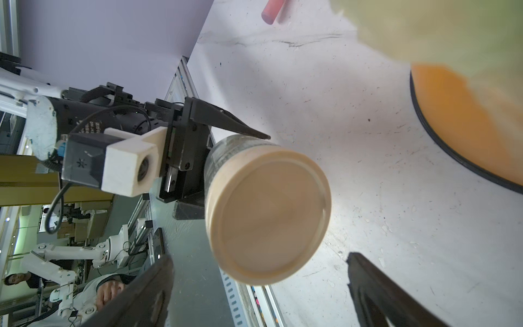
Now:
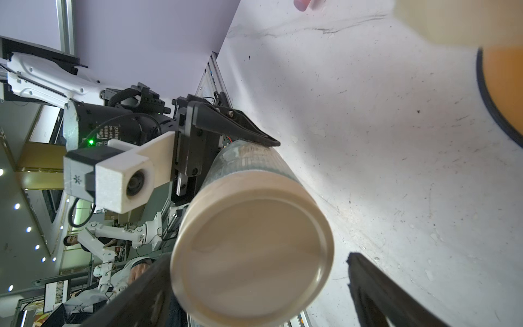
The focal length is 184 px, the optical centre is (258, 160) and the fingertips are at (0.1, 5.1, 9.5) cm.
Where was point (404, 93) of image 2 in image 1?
[357, 104]
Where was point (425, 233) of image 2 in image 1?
[378, 226]
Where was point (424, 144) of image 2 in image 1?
[374, 148]
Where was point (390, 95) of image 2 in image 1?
[346, 105]
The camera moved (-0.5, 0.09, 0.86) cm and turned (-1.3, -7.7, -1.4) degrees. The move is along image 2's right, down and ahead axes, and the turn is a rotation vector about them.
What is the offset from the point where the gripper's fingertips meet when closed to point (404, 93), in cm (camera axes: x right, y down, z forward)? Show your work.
In image 1: (357, 104)
Lens distortion: small
Without the rotation = (357, 104) rotated by (1.3, 7.7, 1.4) degrees = (394, 97)
Shift in x = 394 - 404 = -10 px
Pixels from centre = 394 - 258 = 136 px
Depth = (focal length * move right - pixels from centre * move ahead) / shift = (184 * (-0.5) - 136 * 0.86) / (-10) = (-92 - 116.96) / (-10) = -208.96 / (-10) = 20.9 cm
Right of the camera ≈ 16.7 cm
Down from the camera ≈ -7.1 cm
Offset = (right, down, depth) - fingertips = (16.7, -7.1, 20.9) - (0.1, 5.1, 9.5) = (16.6, -12.2, 11.4) cm
Would closing now pinch that exact spot? no
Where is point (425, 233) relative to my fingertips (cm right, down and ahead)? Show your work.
In image 1: (378, 226)
Lens distortion: small, but non-square pixels can throw off triangulation
Estimated depth ≈ 18.8 cm
Right of the camera ≈ 17.2 cm
Down from the camera ≈ 7.1 cm
Offset = (right, down, depth) - fingertips = (17.2, 7.1, 18.8) - (0.1, 5.1, 9.5) = (17.1, 2.0, 9.3) cm
Would closing now pinch that exact spot? no
